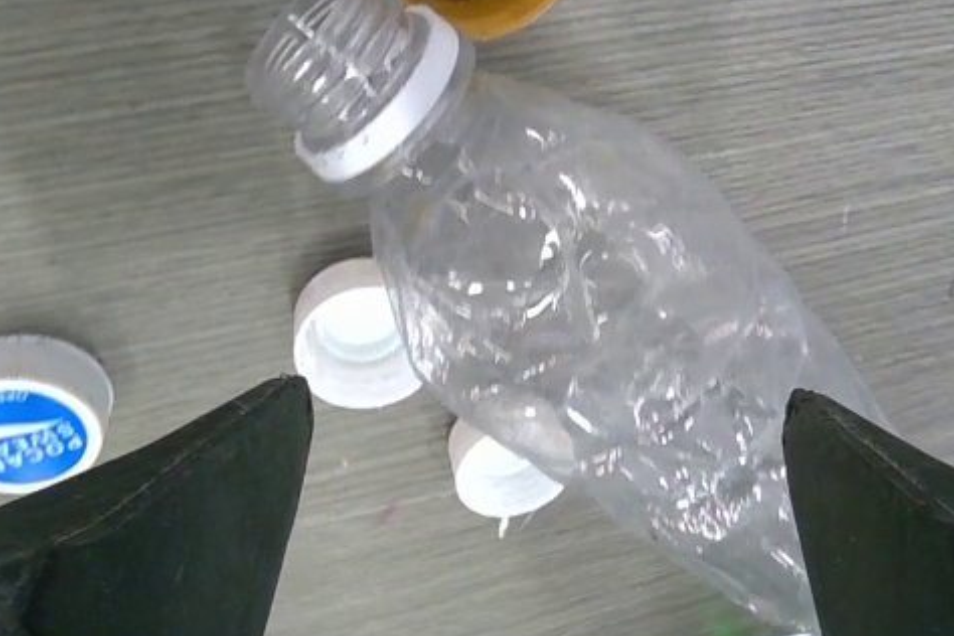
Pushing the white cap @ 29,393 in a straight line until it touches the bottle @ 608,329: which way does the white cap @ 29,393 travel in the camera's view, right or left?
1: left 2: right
2
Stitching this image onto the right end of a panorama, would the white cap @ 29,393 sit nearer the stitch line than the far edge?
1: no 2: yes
2
